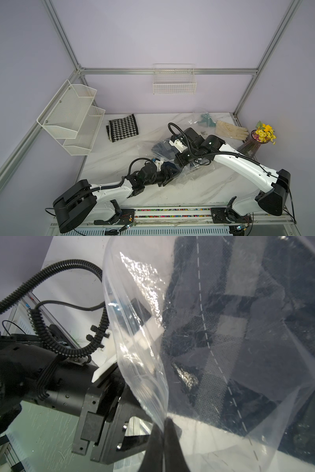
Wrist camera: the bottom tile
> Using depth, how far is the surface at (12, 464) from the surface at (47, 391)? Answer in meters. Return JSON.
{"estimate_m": 0.718}
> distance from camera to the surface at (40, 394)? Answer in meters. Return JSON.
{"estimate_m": 0.146}
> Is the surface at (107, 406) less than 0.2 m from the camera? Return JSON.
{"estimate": true}
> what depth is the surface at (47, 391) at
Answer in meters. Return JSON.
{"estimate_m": 0.152}
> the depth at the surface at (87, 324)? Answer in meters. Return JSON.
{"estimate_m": 0.383}
